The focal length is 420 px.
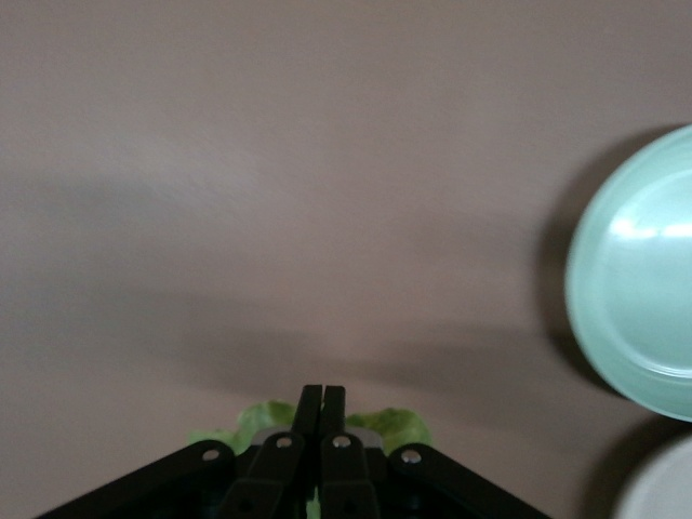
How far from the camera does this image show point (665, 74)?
0.897 ft

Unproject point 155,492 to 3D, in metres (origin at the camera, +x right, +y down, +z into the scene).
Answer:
(-0.044, 0.052, 0.094)

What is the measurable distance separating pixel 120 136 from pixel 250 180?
0.334 feet

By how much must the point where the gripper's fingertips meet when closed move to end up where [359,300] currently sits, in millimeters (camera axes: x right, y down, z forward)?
(18, -36, 146)

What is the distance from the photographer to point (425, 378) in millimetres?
315

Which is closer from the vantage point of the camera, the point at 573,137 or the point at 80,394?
the point at 573,137

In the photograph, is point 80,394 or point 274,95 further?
point 80,394

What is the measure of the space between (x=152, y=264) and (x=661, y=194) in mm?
363

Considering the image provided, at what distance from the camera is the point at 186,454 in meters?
0.109

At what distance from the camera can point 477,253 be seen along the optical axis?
0.299 meters

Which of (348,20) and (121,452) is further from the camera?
(121,452)

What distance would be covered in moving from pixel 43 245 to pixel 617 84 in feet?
1.415

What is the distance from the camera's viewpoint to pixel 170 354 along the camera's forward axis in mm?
326

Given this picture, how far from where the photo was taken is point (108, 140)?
307 mm

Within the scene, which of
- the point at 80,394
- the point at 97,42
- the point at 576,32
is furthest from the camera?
the point at 80,394

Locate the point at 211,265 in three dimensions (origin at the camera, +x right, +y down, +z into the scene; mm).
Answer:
(-103, 1, 314)

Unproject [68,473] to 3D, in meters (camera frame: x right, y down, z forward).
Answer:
(-0.236, 0.176, 0.349)

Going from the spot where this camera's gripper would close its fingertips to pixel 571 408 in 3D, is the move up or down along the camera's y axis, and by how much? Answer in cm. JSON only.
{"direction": "down", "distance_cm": 4.5}

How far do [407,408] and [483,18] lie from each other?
280 mm

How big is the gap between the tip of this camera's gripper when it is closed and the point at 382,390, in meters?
0.162

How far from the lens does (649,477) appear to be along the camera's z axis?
0.293 meters

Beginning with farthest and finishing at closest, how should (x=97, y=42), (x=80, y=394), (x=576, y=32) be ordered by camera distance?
(x=80, y=394), (x=97, y=42), (x=576, y=32)

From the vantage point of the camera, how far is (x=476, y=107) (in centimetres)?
28.5

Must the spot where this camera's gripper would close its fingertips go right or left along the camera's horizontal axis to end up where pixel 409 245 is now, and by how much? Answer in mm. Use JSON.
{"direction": "right", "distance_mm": 53}

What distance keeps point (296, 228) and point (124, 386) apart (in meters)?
0.190

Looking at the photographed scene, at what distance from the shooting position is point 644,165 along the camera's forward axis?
269 millimetres

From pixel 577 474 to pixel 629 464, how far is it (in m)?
0.038
